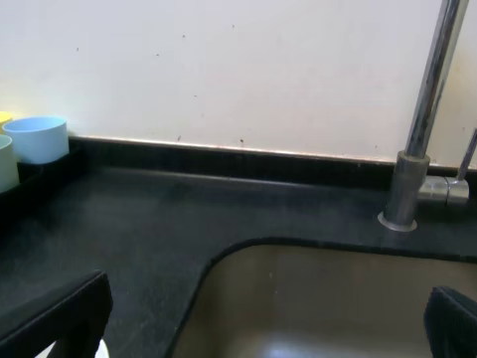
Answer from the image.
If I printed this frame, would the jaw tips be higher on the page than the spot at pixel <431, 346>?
yes
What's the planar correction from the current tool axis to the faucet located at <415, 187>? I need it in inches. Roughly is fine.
7 inches to the right, 4 inches down
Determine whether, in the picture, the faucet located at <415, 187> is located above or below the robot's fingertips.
above
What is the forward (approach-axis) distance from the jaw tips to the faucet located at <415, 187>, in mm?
approximately 268 millimetres
